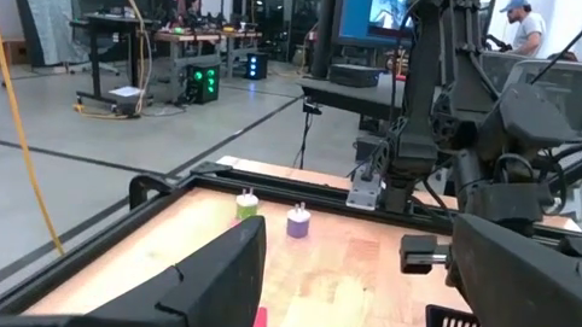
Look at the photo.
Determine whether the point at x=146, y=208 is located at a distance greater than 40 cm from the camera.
Yes.
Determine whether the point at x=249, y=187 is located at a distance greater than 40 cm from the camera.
Yes.
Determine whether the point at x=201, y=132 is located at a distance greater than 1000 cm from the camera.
No.
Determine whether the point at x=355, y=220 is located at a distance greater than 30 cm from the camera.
Yes.
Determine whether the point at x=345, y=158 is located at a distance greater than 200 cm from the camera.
Yes.
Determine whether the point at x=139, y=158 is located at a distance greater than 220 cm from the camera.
Yes.
